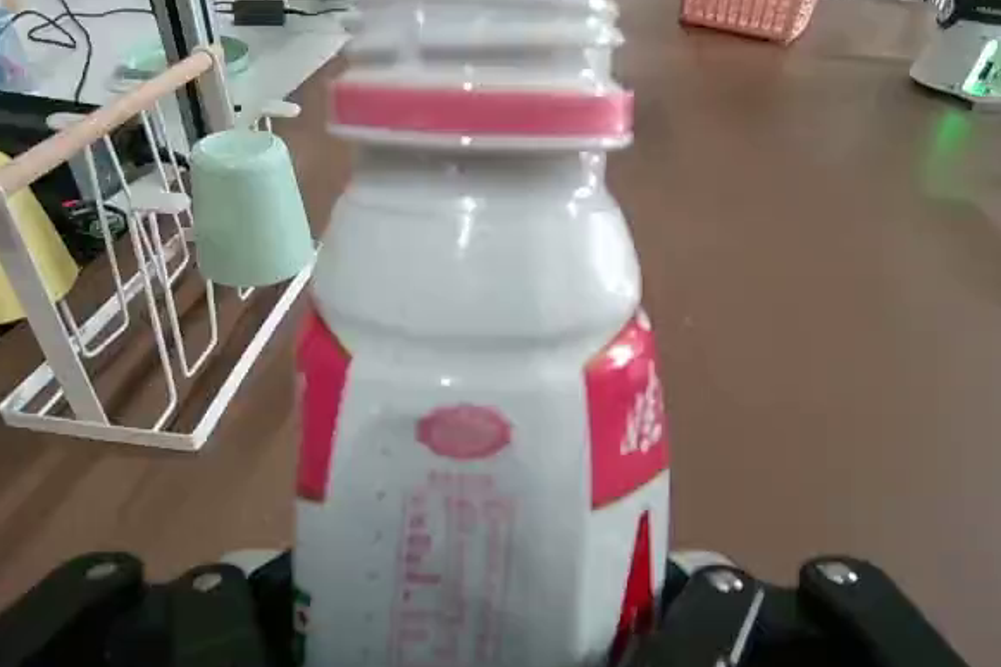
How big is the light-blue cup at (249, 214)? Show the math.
Actual size ≈ 10.1 cm
Endpoints: (235, 129), (261, 285)
Size in pixels = sqrt((261 - 235)^2 + (285 - 129)^2) = 158 px
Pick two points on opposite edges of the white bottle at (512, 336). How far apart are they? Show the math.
Actual size ≈ 4.5 cm
Endpoints: (304, 336), (650, 336)
Size in pixels = 650 - 304 = 346 px
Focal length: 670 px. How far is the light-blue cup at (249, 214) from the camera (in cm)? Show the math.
Distance = focal length * actual size / size in pixels = 670 * 10.1 / 158 = 42.8 cm
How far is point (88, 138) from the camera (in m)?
0.380
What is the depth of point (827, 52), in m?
1.211
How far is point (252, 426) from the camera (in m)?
0.437
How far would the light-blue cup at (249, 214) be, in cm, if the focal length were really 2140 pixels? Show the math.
Distance = focal length * actual size / size in pixels = 2140 * 10.1 / 158 = 136.8 cm
